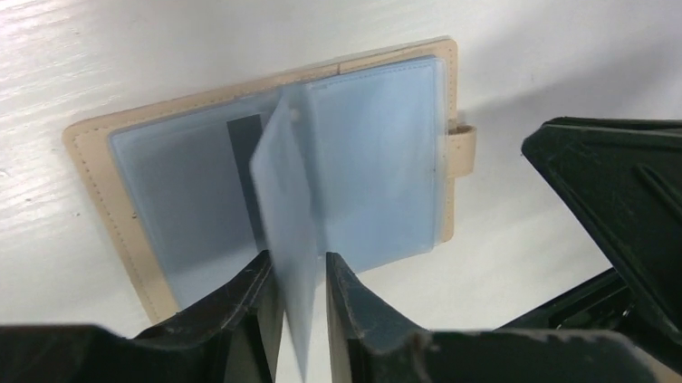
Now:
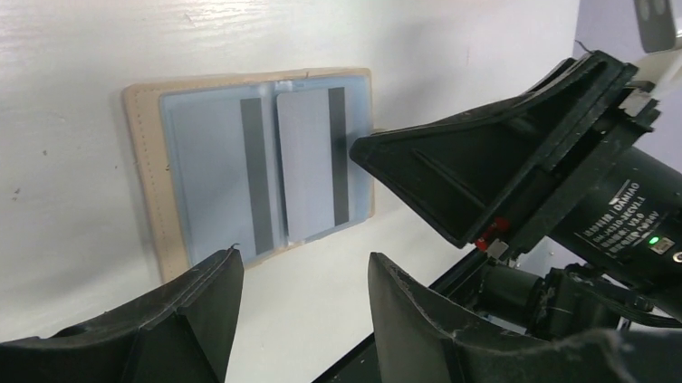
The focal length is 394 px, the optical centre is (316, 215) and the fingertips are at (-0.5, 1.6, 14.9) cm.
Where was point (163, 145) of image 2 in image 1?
[123, 191]
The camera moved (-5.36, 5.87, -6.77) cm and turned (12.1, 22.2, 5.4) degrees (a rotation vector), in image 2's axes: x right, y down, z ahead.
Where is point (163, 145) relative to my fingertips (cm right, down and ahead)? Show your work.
Same point in image 1: (123, 191)
Lens distortion: small
With the camera's turn undone = (123, 191) rotated by (-12.1, -22.2, -5.4) degrees = (-130, 317)
Shift in x = -130 - 163 = -293 px
Pixels from centre = -130 - 316 = -446 px
Depth = (focal length * move right - pixels from centre * move ahead) / shift = (394 * (-5.36) - (-446) * (-6.77)) / (-293) = (-2111.84 - 3019.42) / (-293) = -5131.26 / (-293) = 17.5 cm
Right of the camera = (x - centre x) * depth / focal length = (163 - 316) * 17.5 / 394 = -6.8 cm
Down from the camera = (y - centre y) * depth / focal length = (145 - 215) * 17.5 / 394 = -3.1 cm
Offset = (right, down, depth) - fingertips = (-6.8, -3.1, 17.5) - (-0.5, 1.6, 14.9) = (-6.3, -4.7, 2.6) cm
Would the fingertips close on that exact spot? no
